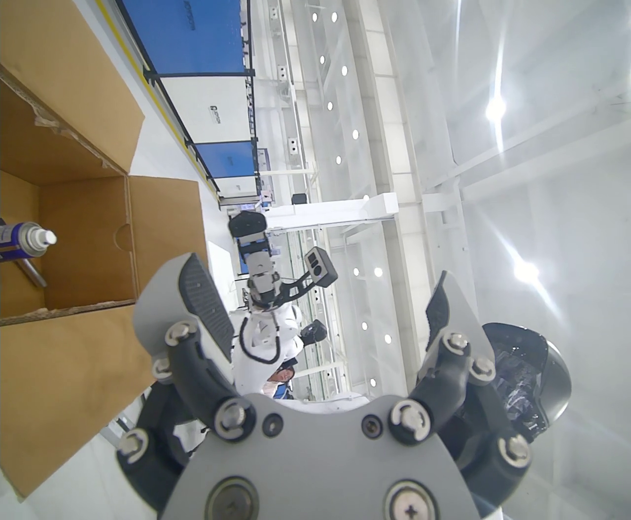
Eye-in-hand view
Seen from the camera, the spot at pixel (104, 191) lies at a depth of 0.39 metres.
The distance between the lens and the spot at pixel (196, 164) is 3.93 metres.
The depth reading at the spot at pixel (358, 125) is 5.84 metres.
